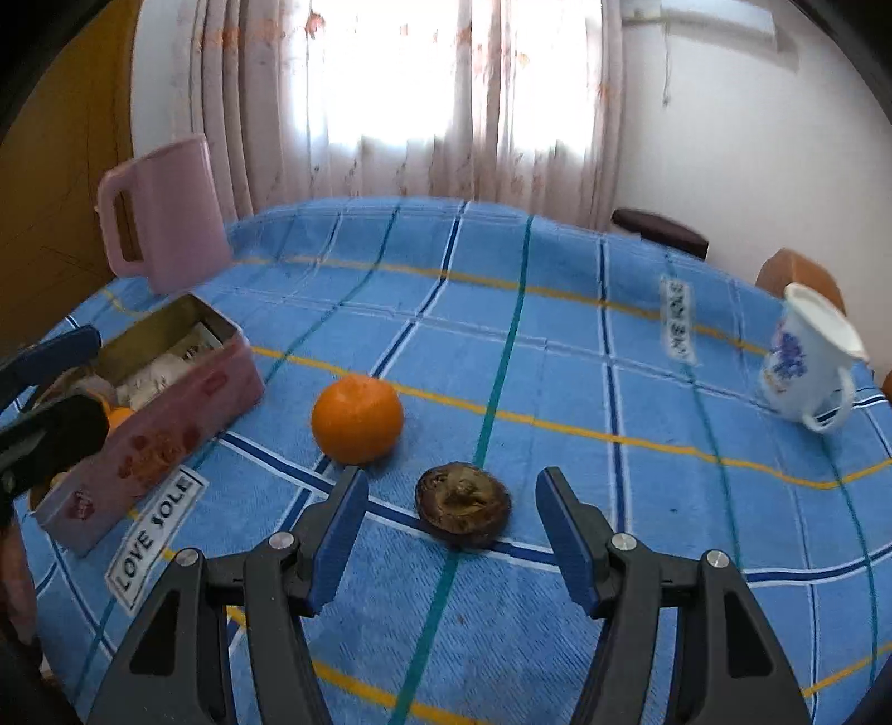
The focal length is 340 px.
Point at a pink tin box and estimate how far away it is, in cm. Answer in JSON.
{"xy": [167, 429], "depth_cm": 14.6}
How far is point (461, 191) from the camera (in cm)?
123.2
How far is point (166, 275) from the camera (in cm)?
32.8
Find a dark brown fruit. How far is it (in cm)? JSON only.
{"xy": [463, 505], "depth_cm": 13.1}
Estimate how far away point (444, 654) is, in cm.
10.0
